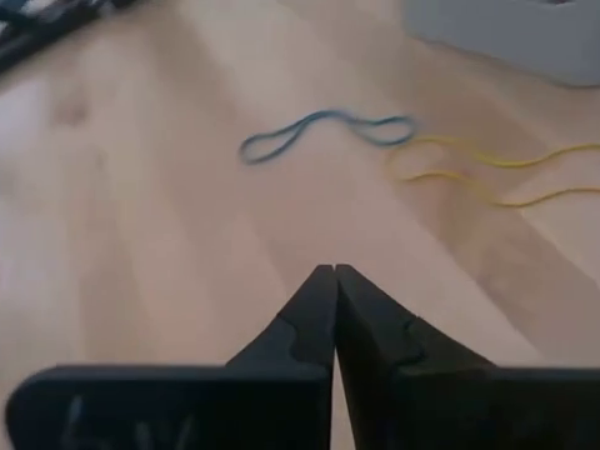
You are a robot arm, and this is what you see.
3D distance between the point at (103, 308) and the point at (253, 65) (inches)	10.2
3D distance between the point at (110, 390) and the point at (368, 133) (inches)	11.5
3D distance between the point at (459, 180) and the point at (458, 151) (inches)	1.0
closest between the point at (368, 133) and the point at (506, 176)	point at (506, 176)
depth at the point at (458, 151) (inches)	10.8
the point at (103, 308) depth from viewpoint (inches)	11.3
deeper object, the point at (110, 390) vs the point at (459, 180)	point at (459, 180)
camera-to-point at (253, 65) distance (inches)	15.5
